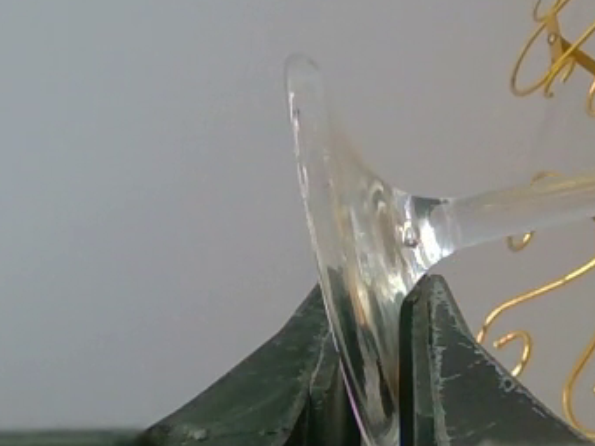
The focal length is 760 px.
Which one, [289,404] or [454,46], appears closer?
[289,404]

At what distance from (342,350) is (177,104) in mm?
560

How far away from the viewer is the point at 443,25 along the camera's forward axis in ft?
2.139

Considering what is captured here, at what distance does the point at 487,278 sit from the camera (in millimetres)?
703

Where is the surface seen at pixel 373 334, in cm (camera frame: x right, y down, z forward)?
(1.1, 1.6, 10.9)

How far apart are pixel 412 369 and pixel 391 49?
0.585 metres

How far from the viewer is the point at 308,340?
0.348 feet

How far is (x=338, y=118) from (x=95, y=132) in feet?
0.640

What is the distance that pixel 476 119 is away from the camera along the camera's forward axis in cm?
67.0

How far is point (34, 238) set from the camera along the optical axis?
64.9 centimetres

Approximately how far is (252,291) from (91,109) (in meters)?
0.200

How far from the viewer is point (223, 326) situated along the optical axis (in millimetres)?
677

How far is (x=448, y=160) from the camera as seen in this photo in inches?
26.51

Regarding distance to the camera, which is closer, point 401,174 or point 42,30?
point 42,30

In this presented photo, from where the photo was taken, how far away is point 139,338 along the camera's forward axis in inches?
26.38

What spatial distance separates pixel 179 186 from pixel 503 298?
1.031 ft

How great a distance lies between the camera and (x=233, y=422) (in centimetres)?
8.1

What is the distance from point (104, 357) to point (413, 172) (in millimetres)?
304

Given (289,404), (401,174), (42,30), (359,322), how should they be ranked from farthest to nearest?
(401,174)
(42,30)
(359,322)
(289,404)

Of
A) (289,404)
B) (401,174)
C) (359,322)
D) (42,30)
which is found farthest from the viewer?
(401,174)

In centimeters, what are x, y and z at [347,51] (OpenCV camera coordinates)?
(4.4, -14.9, 64.8)

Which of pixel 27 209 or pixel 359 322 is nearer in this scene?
pixel 359 322

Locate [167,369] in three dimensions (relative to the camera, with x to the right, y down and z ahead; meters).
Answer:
(-0.106, 0.123, 0.677)
